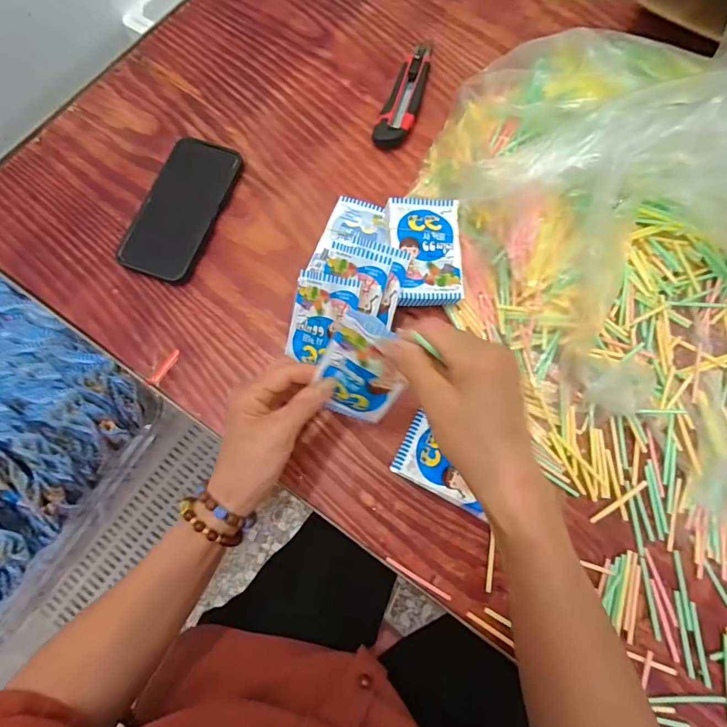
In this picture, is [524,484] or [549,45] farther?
[549,45]

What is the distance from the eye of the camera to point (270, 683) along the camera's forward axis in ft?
1.157

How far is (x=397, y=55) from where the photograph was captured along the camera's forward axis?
1.791 ft

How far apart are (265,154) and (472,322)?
0.306 m

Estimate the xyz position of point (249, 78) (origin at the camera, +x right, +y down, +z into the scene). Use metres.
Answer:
(-0.139, -0.349, 0.536)

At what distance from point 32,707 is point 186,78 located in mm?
622

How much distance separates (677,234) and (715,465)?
0.223 metres

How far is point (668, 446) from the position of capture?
403 mm

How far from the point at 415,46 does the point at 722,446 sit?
0.560 m

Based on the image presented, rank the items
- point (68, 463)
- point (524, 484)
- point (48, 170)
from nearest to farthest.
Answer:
point (524, 484), point (68, 463), point (48, 170)

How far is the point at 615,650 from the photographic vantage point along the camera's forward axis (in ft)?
0.875

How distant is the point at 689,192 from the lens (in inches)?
15.90

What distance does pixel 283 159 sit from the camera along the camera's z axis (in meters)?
0.503

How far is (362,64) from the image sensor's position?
1.779ft

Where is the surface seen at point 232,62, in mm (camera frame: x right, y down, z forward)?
(-162, -373, 542)

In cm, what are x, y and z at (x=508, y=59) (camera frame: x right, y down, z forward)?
(15.2, -32.0, 46.0)

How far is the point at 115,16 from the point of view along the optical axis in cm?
73.1

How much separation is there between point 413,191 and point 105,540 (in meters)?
0.606

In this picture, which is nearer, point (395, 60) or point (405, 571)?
point (405, 571)

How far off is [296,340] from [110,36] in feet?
2.335

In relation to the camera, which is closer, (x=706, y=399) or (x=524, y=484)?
(x=524, y=484)

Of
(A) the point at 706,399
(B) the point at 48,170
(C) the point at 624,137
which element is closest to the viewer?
(C) the point at 624,137

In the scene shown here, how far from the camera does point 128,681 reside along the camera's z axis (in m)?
0.306
